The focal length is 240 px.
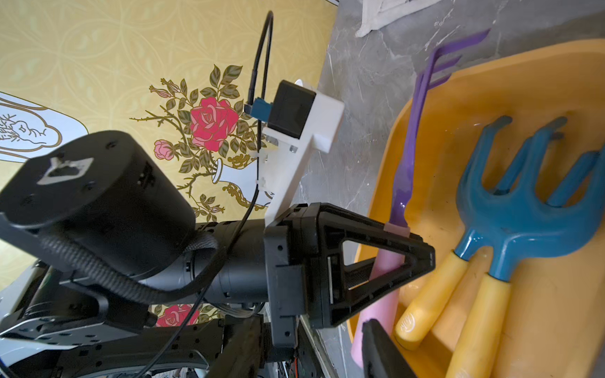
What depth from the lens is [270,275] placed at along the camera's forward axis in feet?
0.430

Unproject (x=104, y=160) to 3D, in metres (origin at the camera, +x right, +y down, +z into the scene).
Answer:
(-0.098, -0.013, 0.120)

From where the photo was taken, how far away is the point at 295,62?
66.8cm

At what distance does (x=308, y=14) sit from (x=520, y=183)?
67.4cm

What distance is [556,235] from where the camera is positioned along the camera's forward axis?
0.463 ft

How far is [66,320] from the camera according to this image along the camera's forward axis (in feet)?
0.519

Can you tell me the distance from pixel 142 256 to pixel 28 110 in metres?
0.592

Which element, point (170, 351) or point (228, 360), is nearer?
point (228, 360)

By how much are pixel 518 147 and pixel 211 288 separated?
0.844 ft

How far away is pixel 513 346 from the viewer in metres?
0.166

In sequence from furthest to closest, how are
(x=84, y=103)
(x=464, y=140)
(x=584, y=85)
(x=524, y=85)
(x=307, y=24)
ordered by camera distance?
1. (x=307, y=24)
2. (x=84, y=103)
3. (x=464, y=140)
4. (x=524, y=85)
5. (x=584, y=85)

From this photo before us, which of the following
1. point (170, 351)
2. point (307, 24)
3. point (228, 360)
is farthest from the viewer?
point (307, 24)

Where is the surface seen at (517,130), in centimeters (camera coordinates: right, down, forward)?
(17.8, -4.5, 19.3)

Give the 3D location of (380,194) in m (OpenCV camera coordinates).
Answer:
(0.082, 0.006, 0.246)

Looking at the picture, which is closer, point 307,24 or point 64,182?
point 64,182

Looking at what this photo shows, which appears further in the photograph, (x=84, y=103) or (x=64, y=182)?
(x=84, y=103)

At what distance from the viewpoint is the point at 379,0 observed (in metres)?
0.405

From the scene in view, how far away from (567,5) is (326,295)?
0.277 metres

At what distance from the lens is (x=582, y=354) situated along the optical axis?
0.446 feet

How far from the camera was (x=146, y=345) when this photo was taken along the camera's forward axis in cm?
33.4

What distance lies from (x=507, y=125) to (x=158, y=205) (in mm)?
264

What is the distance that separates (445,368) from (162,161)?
64.9cm

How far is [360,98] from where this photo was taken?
0.424 metres
